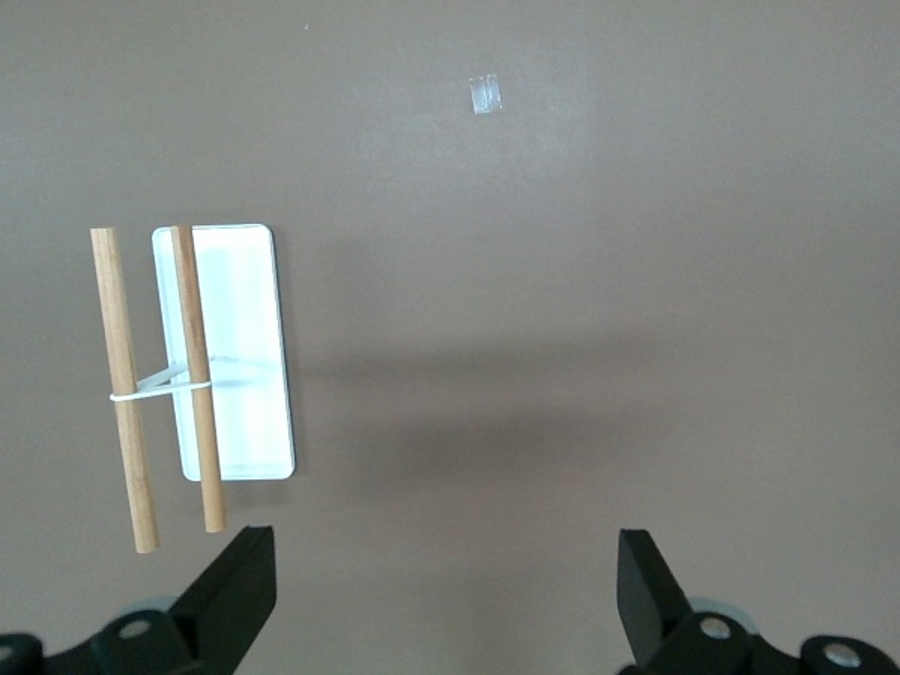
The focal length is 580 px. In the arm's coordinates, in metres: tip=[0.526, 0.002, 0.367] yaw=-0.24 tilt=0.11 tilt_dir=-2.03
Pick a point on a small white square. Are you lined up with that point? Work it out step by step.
Small white square: pixel (486, 92)
Where the gripper would land: (483, 309)
Error right in the image ~ 0.006 m
Error up in the image ~ 0.188 m
Image right, in the arm's axes = (cos(yaw), sin(yaw)) = (cos(-0.24), sin(-0.24)) = (0.971, -0.238)
Image up, in the arm's axes = (-sin(yaw), cos(yaw)) = (0.238, 0.971)
Move = error right * image right + error up * image up = 0.006 * (0.971, -0.238) + 0.188 * (0.238, 0.971) = (0.051, 0.181) m
New position = tip + move = (0.526, 0.002) + (0.051, 0.181) = (0.577, 0.183) m
Distance to move = sqrt(0.051**2 + 0.181**2) = 0.188 m
Lined up (within 0.02 m)? 0.188 >= 0.02, so no
